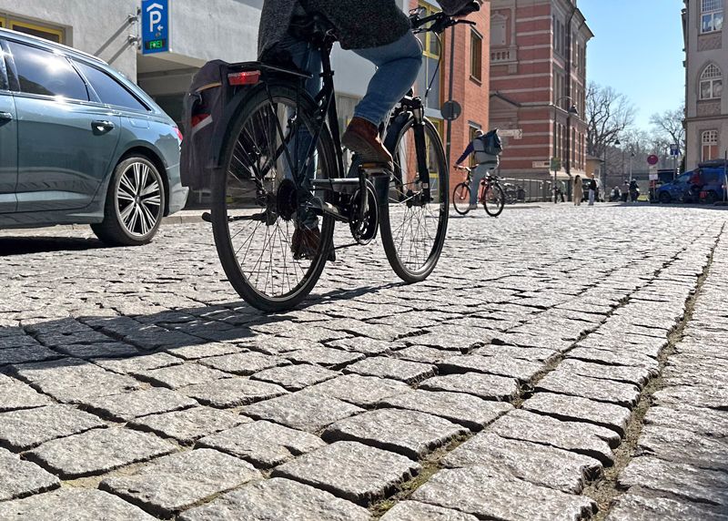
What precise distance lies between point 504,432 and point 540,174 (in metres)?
56.0

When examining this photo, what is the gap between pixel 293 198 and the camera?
158 inches

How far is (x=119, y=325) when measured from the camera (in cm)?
375

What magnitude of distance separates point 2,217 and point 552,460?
18.2 feet

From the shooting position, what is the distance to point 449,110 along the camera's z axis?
22141 millimetres

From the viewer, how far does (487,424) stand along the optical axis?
7.61 ft

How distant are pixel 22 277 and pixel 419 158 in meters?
2.77

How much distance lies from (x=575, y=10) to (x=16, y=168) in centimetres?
6060

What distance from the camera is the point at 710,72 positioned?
57.1 m

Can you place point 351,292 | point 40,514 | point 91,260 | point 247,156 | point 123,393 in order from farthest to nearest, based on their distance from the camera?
point 91,260
point 351,292
point 247,156
point 123,393
point 40,514

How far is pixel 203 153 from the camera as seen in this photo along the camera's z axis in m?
3.68

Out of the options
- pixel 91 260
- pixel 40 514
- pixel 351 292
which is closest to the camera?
pixel 40 514

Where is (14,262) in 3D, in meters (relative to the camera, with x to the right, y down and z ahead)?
(-2.72, 0.02, 6.41)

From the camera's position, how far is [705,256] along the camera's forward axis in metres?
7.74

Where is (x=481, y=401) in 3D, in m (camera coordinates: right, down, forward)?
(0.37, 0.44, 2.56)

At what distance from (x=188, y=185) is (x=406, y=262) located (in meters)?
1.95

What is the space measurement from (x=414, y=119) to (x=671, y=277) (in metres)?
2.23

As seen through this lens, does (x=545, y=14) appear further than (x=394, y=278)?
Yes

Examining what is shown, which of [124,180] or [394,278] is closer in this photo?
[394,278]

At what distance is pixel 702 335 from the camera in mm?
3672

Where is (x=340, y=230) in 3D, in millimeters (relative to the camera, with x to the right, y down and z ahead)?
(-187, -238, 6641)

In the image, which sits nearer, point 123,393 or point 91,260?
point 123,393

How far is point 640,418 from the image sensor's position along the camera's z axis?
7.97 feet
